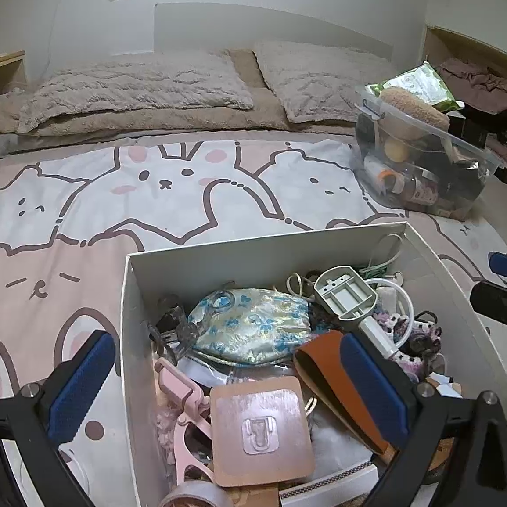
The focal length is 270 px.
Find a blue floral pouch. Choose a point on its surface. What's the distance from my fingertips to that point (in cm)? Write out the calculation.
Where the fingertips would meet: pixel (224, 325), depth ~ 13.1 cm
Blue floral pouch: pixel (250, 325), depth ~ 20.2 cm
Ahead = object depth - fingertip depth = 20.2 - 13.1 = 7.1 cm
Right of the fingertips ~ 2.0 cm
Down from the fingertips ~ 1.9 cm
Straight-line distance = sqrt(ahead**2 + right**2 + down**2) = sqrt(7.1**2 + 2.0**2 + 1.9**2) = 7.6 cm
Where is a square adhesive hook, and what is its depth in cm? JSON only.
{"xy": [261, 431], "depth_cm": 14.4}
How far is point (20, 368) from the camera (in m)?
0.222
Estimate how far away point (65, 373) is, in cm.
7.4
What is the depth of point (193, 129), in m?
0.654
